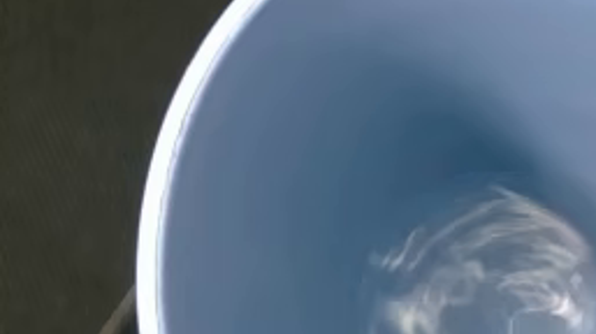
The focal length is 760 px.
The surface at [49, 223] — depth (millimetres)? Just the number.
201
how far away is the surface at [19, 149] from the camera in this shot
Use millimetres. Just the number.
207
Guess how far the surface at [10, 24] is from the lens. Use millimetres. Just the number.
217
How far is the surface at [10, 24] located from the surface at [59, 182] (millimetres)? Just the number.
45
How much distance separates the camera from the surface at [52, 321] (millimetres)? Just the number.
194
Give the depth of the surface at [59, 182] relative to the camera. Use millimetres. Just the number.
203
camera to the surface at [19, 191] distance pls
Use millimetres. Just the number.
204
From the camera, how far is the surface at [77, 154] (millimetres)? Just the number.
205
